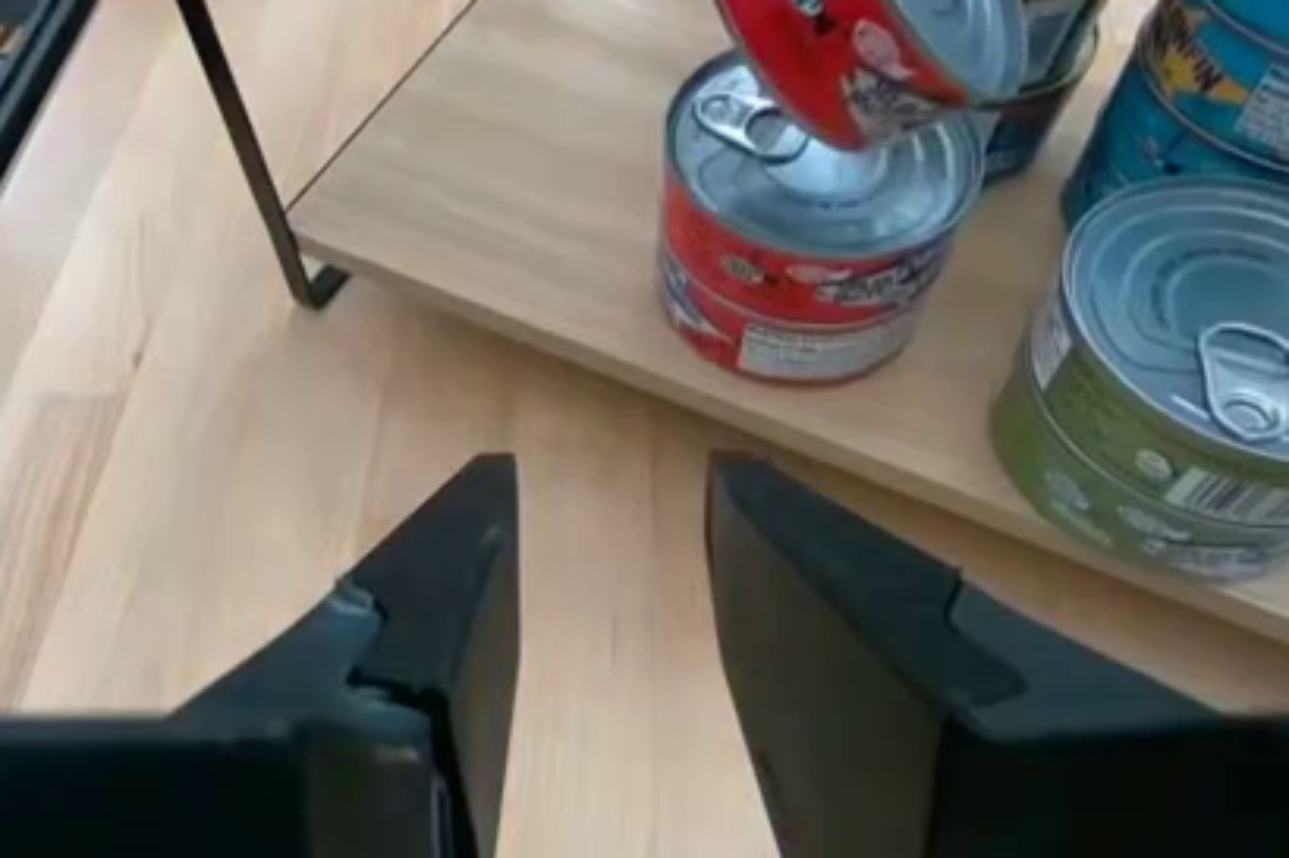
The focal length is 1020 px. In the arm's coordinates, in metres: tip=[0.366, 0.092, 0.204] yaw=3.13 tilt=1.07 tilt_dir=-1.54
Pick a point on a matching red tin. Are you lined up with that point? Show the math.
Matching red tin: pixel (806, 246)
Spot straight below the gripper: below the picture
Gap right in the picture ~ 0.058 m
Gap up in the picture ~ 0.127 m
Picture right, in the arm's axes = (cos(yaw), sin(yaw)) = (cos(3.13), sin(3.13)) = (-1.000, 0.012)
Picture up, in the arm's axes = (-sin(yaw), cos(yaw)) = (-0.012, -1.000)
Move = gap right * picture right + gap up * picture up = 0.058 * (-1.000, 0.012) + 0.127 * (-0.012, -1.000) = (-0.060, -0.126) m
Target = tip + move = (0.366, 0.092) + (-0.060, -0.126) = (0.306, -0.034) m
Length of the move = sqrt((-0.060)**2 + (-0.126)**2) = 0.140 m
Lined up (within 0.02 m)? 0.140 >= 0.02, so no
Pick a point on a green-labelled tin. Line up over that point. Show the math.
Green-labelled tin: pixel (1227, 356)
Spot straight below the gripper: below the picture
Gap right in the picture ~ 0.148 m
Gap up in the picture ~ 0.089 m
Picture right, in the arm's axes = (cos(yaw), sin(yaw)) = (cos(3.13), sin(3.13)) = (-1.000, 0.012)
Picture up, in the arm's axes = (-sin(yaw), cos(yaw)) = (-0.012, -1.000)
Move = gap right * picture right + gap up * picture up = 0.148 * (-1.000, 0.012) + 0.089 * (-0.012, -1.000) = (-0.149, -0.087) m
Target = tip + move = (0.366, 0.092) + (-0.149, -0.087) = (0.217, 0.005) m
Length of the move = sqrt((-0.149)**2 + (-0.087)**2) = 0.173 m
Lined up before moving (within 0.02 m)? 0.173 >= 0.02, so no
